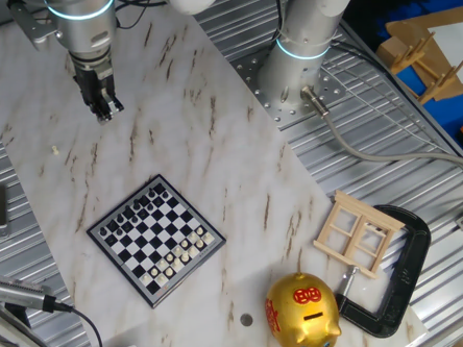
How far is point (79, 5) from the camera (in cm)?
66.2
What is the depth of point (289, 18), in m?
1.018
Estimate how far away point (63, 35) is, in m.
0.725
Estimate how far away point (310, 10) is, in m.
0.964
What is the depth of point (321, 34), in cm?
101.6
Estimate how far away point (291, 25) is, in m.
1.023
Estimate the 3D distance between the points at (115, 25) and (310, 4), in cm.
42.6
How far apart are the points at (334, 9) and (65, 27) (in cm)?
54.9
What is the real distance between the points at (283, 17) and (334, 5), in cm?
13.0
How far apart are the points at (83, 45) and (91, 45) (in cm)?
1.1
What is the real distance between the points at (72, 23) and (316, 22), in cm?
52.7
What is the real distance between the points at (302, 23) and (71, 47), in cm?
50.9
